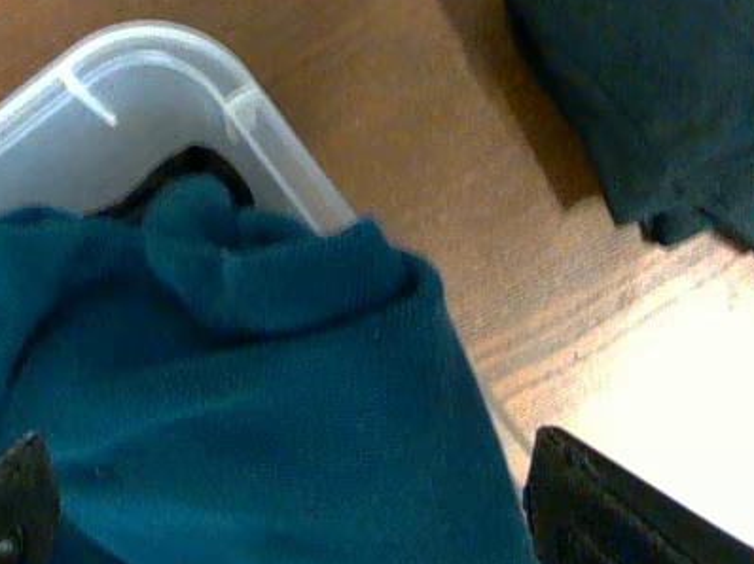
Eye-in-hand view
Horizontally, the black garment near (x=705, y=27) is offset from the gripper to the right.
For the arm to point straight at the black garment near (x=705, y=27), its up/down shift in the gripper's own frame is 4.4 centimeters up.
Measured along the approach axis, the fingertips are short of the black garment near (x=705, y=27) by 18.3 centimeters.
